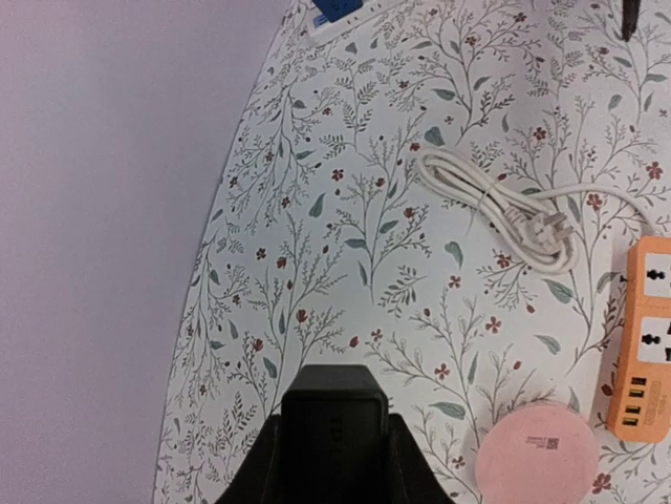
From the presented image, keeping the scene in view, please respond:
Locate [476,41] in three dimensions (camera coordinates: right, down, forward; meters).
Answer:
(0.178, -0.254, 0.368)

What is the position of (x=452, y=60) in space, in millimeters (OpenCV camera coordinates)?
(146, -228, 381)

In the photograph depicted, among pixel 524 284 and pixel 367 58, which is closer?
pixel 524 284

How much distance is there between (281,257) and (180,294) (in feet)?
0.655

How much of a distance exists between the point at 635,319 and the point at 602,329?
39mm

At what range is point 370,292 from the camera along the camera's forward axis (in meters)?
0.363

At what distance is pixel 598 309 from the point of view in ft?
0.789

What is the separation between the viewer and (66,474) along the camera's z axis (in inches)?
13.66

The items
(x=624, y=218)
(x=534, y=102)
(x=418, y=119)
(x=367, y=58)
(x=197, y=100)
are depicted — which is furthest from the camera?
(x=197, y=100)

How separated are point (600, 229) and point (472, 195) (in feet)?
0.417

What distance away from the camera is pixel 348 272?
383mm

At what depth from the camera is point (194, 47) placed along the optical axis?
479 millimetres

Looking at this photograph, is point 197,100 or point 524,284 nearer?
point 524,284

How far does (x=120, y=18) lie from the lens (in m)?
0.369

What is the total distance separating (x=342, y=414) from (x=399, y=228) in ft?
0.972

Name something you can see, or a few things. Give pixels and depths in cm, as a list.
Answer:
- black block-shaped plug [336,404]: 8.3 cm
- white plug [535,232]: 25.5 cm

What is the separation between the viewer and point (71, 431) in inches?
14.37

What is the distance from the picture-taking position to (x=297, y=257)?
42.7 centimetres
